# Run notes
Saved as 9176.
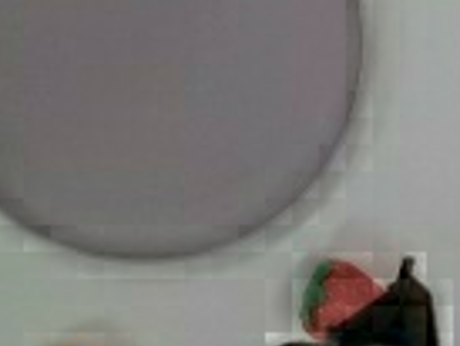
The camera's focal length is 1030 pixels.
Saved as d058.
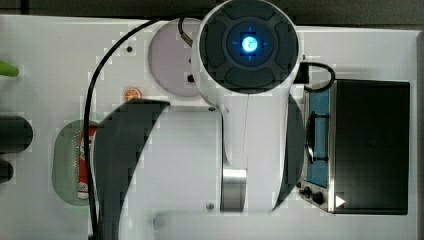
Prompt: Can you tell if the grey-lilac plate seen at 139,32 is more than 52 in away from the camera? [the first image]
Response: no

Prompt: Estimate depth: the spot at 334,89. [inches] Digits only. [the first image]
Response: 22.4

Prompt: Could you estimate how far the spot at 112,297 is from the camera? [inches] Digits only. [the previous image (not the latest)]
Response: 23.3

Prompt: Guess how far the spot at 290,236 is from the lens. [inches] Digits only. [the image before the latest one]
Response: 22.9

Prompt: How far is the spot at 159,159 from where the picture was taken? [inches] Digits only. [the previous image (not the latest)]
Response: 22.8

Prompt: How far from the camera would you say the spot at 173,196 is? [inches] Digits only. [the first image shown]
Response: 22.7

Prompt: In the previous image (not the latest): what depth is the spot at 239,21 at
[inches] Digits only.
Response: 22.6

